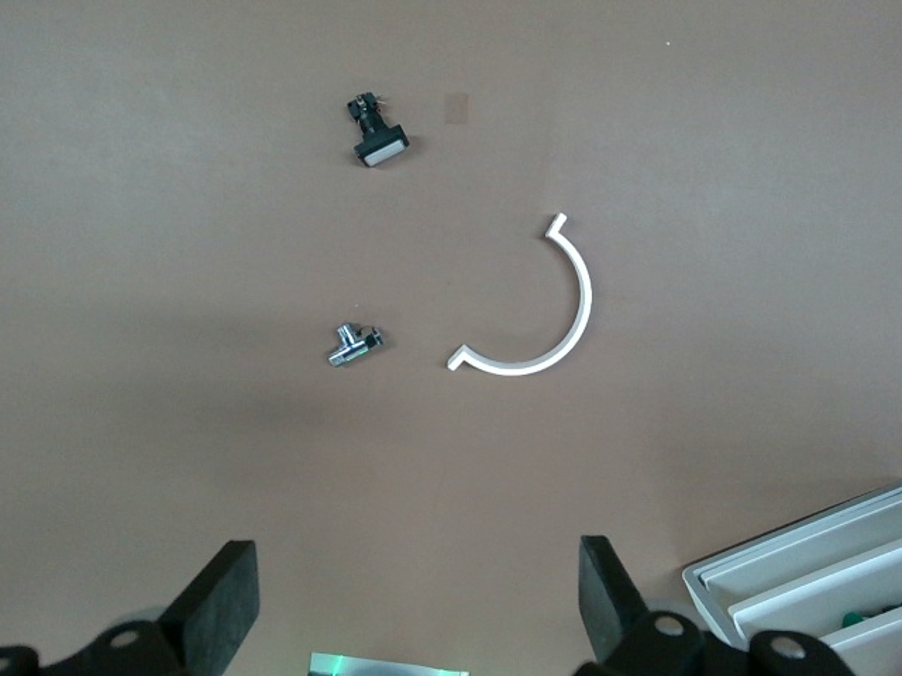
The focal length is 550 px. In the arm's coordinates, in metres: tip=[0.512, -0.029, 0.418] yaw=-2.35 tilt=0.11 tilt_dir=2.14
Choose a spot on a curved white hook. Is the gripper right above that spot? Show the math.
Curved white hook: at (465, 352)
Where the gripper would land: (455, 325)
Error right in the image ≈ 0.010 m
Error up in the image ≈ -0.026 m
Image right, in the arm's axes = (cos(yaw), sin(yaw)) = (cos(-2.35), sin(-2.35)) = (-0.703, -0.711)
Image up, in the arm's axes = (-sin(yaw), cos(yaw)) = (0.711, -0.703)
Move = error right · image right + error up · image up = 0.010 · (-0.703, -0.711) + (-0.026) · (0.711, -0.703) = (-0.026, 0.011) m
Goal = tip + move = (0.512, -0.029) + (-0.026, 0.011) = (0.486, -0.018) m
Distance to move = √((-0.026)² + 0.011²) = 0.028 m
Lined up (within 0.02 m)? 0.028 ≥ 0.02, so no
